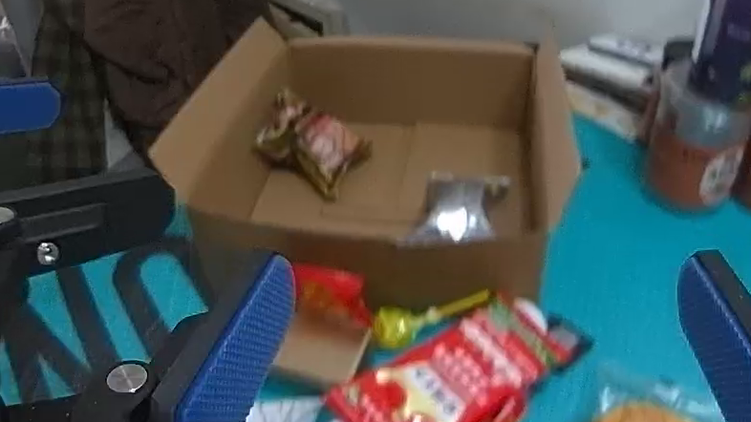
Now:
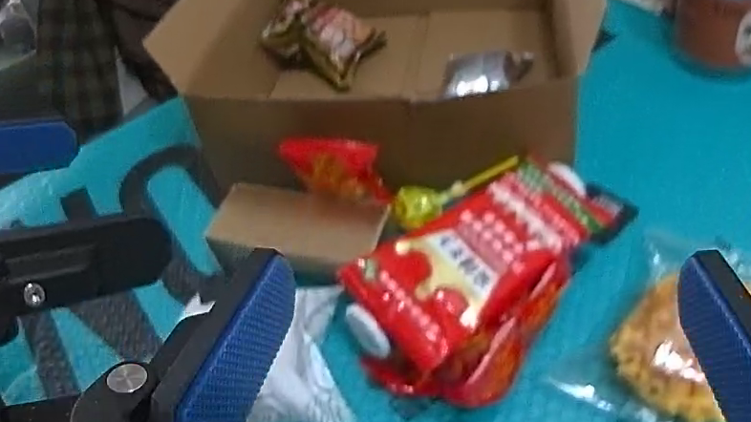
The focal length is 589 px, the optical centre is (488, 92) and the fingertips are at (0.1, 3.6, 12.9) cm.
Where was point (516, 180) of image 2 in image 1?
[485, 318]
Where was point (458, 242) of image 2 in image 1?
[431, 374]
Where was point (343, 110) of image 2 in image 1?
[333, 242]
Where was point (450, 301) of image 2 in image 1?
out of view
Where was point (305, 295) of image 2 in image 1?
[293, 402]
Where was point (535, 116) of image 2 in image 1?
[507, 262]
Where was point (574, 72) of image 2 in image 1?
[546, 227]
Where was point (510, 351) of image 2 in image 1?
out of view
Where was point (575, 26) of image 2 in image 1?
[550, 177]
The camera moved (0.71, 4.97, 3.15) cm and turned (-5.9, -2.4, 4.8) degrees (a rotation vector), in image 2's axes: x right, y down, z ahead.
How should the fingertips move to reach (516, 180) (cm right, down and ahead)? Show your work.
Same point in image 1: (485, 318)
Lens distortion: too large to triangulate
Depth ≈ 29.9 cm
Right of the camera = (x - centre x) * depth / focal length = (516 - 488) * 29.9 / 589 = 1.4 cm
Down from the camera = (y - centre y) * depth / focal length = (180 - 92) * 29.9 / 589 = 4.5 cm
From the fingertips = (right, down, depth) - fingertips = (1.4, 4.5, 29.9) - (0.1, 3.6, 12.9) = (1.3, 0.9, 17.0) cm
Is that point where the fingertips would close? no
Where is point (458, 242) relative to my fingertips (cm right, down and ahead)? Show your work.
Same point in image 1: (431, 374)
Lens distortion: too large to triangulate
Depth ≈ 26.2 cm
Right of the camera ≈ -1.4 cm
Down from the camera ≈ 6.9 cm
From the fingertips = (right, down, depth) - fingertips = (-1.4, 6.9, 26.2) - (0.1, 3.6, 12.9) = (-1.5, 3.3, 13.3) cm
Is that point where the fingertips would close? no
